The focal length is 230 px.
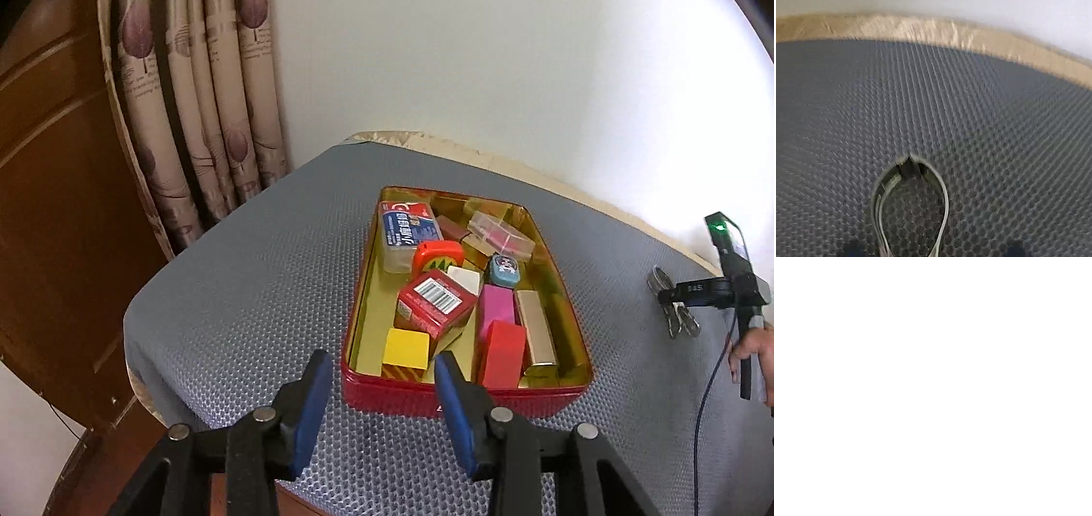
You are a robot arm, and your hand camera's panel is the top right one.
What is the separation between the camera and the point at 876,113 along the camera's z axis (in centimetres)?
18.3

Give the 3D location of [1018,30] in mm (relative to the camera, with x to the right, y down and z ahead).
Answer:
(103, -128, 265)

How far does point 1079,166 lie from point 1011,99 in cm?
7.8

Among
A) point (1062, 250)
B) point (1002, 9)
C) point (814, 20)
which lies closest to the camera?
point (1062, 250)

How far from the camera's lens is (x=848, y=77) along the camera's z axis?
0.701 feet

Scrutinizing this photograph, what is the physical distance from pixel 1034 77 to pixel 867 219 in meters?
0.19

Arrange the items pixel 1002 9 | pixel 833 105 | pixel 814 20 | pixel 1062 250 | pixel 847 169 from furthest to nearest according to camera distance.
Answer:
1. pixel 814 20
2. pixel 1002 9
3. pixel 833 105
4. pixel 847 169
5. pixel 1062 250

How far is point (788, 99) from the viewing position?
0.667ft

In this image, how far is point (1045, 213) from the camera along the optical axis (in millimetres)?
132

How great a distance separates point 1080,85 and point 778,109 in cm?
30.1

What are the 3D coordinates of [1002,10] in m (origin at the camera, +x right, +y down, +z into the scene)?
(0.081, -0.148, 0.253)

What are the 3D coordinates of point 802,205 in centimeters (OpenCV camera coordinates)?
(-9.2, 4.9, 13.8)

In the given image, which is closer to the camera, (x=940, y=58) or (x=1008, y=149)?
(x=1008, y=149)

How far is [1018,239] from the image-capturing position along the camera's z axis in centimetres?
12.3

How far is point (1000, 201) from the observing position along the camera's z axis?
0.452ft

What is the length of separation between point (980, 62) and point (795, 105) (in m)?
0.18

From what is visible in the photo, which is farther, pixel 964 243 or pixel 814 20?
pixel 814 20

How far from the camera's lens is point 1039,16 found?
0.788 feet

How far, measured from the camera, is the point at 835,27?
28.2 centimetres

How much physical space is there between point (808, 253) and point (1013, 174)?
146mm

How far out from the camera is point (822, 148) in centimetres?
16.5

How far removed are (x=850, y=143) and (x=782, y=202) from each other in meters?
0.07
